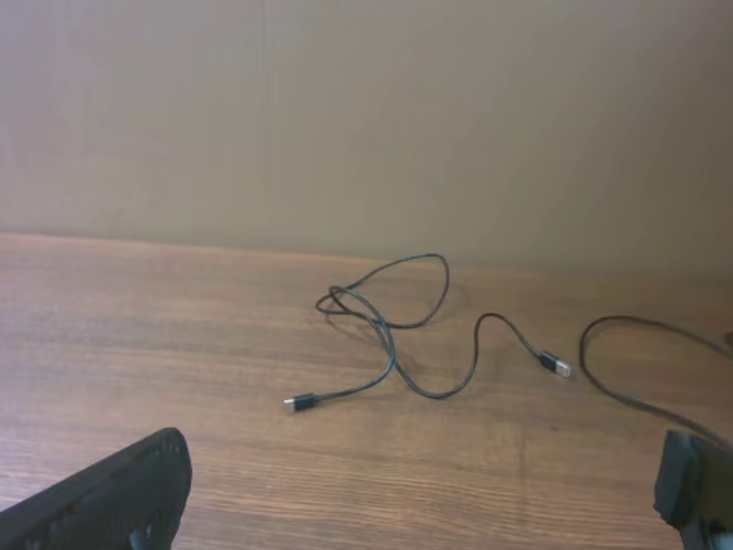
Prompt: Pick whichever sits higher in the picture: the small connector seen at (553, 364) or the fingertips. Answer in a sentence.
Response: In the picture, the small connector seen at (553, 364) appears higher than the fingertips.

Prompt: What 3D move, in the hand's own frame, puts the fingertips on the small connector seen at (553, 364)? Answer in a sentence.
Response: The gripper should go 105 mm to the right, 182 mm down and 292 mm forward.

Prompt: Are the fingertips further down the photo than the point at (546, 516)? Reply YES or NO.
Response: NO.

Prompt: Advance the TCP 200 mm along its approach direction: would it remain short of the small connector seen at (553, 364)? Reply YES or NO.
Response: YES

